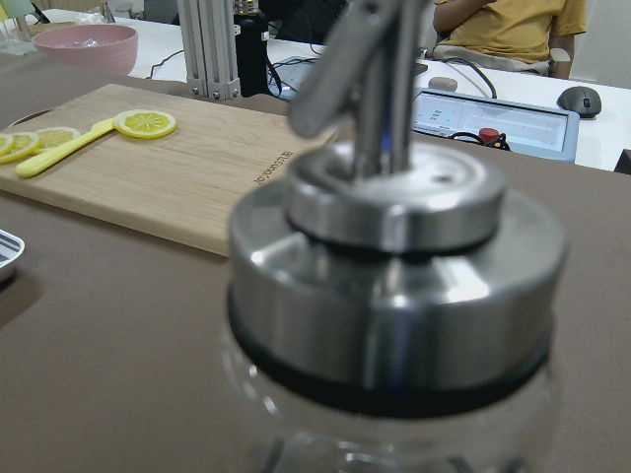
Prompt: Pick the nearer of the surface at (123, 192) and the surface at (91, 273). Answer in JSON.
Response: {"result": "surface at (91, 273)"}

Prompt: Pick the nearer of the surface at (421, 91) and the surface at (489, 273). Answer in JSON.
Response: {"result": "surface at (489, 273)"}

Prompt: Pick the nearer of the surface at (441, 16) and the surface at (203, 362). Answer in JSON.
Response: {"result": "surface at (203, 362)"}

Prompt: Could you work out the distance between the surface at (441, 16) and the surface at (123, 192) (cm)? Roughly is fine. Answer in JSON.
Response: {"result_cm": 178}

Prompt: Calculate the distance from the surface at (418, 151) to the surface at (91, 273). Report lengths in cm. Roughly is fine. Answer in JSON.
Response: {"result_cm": 25}

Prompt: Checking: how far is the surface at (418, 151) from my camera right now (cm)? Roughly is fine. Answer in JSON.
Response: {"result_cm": 33}

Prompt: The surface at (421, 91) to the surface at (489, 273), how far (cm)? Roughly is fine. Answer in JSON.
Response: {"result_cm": 69}

